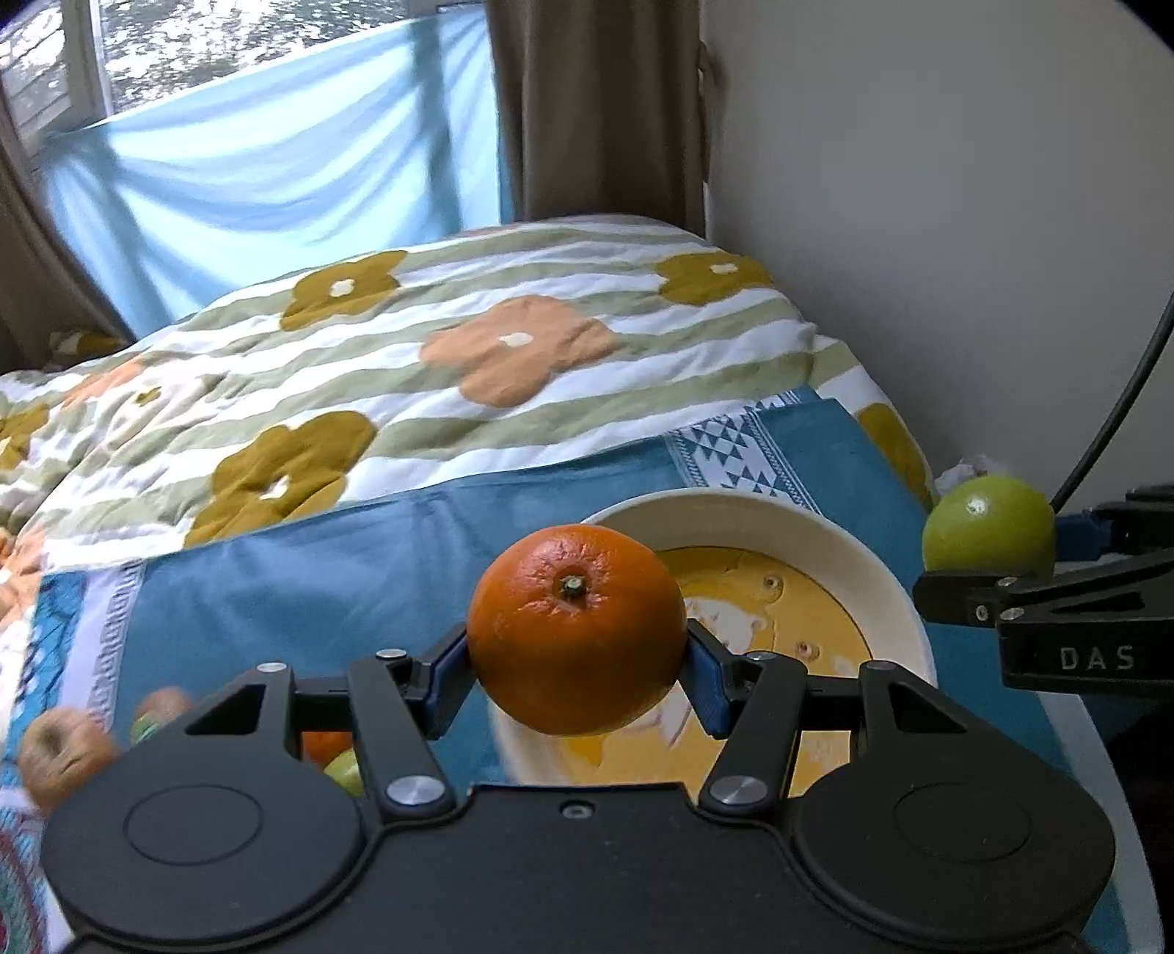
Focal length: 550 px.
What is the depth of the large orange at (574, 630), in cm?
12.7
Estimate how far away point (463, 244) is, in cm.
103.5
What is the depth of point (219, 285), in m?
1.205
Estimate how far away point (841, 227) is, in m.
0.845
